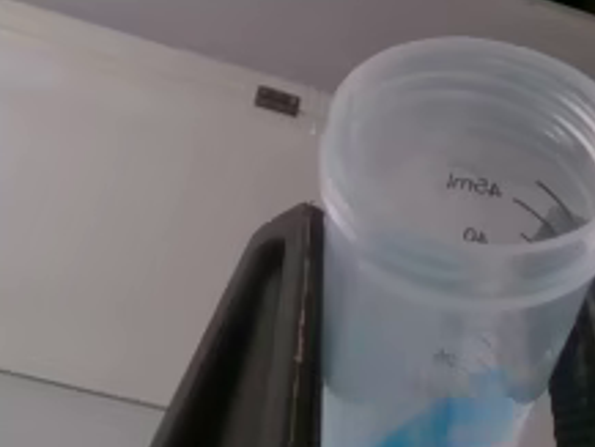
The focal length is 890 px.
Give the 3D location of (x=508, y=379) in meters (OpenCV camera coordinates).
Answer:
(0.025, 0.018, 0.102)

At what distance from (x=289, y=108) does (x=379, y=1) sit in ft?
0.848

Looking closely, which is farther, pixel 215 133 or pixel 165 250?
pixel 165 250

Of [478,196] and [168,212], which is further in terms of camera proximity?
[168,212]

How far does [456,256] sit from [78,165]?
33.27 inches

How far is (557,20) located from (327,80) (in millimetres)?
291

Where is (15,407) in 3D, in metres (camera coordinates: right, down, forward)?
(-0.326, 0.214, 1.033)

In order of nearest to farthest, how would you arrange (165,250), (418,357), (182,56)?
(418,357) < (182,56) < (165,250)

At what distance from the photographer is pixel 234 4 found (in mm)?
1051

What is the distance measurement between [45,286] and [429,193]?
91.1 centimetres

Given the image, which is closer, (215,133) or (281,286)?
(281,286)

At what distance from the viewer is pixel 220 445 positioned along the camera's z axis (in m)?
0.087

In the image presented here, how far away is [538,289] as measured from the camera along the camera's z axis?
0.091 m

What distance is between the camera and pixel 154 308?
978 mm

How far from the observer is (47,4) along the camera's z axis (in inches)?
41.29

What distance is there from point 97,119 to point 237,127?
135 mm

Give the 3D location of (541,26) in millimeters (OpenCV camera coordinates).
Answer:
(299, -240, 1081)

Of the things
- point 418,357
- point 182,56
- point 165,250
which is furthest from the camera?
point 165,250

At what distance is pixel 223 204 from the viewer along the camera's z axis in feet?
2.994

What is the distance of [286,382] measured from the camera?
0.301ft

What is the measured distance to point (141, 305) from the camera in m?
0.977

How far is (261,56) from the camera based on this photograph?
1.070 meters
